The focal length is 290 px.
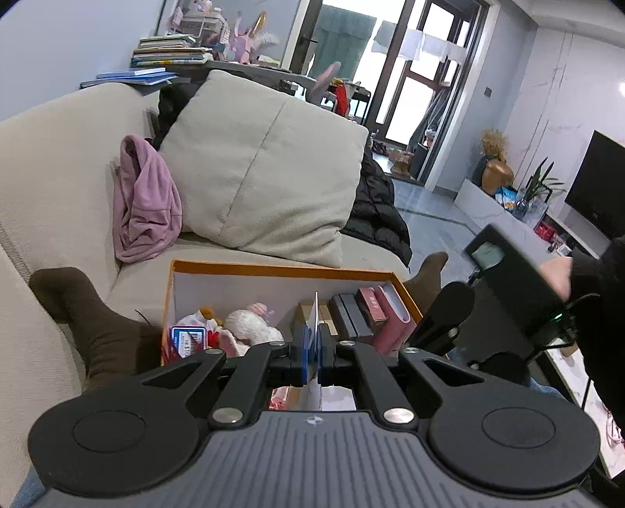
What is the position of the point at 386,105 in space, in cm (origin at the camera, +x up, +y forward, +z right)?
(213.0, 352.4, 98.1)

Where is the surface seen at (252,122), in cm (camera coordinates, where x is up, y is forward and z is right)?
(29.4, 56.3, -13.1)

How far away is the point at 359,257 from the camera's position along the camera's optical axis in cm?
64.3

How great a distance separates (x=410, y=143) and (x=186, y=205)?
147.88 inches

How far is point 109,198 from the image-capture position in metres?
0.42

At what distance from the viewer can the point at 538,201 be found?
6.609 feet

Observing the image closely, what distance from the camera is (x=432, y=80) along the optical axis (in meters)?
3.31

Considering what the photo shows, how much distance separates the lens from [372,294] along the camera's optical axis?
0.40 meters

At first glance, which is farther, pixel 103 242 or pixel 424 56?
pixel 424 56

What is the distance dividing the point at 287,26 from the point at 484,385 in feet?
8.17

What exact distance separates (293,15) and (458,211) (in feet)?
7.68

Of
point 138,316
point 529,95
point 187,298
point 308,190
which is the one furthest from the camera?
point 529,95

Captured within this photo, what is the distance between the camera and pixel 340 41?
2.50m

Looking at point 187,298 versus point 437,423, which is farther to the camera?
point 187,298

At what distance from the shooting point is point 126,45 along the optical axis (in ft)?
2.21

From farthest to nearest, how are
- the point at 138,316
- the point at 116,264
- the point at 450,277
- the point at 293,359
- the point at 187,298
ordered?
the point at 450,277
the point at 116,264
the point at 138,316
the point at 187,298
the point at 293,359

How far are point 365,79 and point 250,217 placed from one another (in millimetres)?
3071

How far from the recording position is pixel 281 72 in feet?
3.27

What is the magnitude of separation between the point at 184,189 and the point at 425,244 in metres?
1.72

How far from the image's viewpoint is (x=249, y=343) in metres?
0.31

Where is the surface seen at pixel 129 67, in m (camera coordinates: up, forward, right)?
(0.746, 0.766, -0.715)

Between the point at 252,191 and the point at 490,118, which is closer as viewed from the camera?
the point at 252,191

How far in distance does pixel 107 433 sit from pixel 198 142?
0.58m
